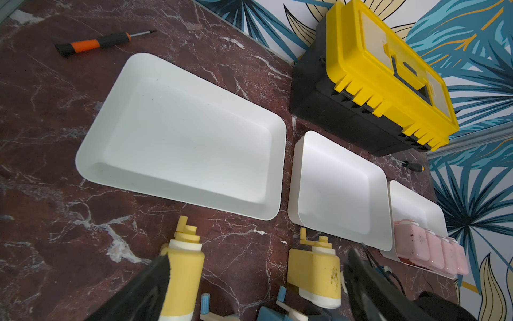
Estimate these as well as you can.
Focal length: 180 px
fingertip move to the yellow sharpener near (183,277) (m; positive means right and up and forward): [-0.071, -0.088, 0.047]
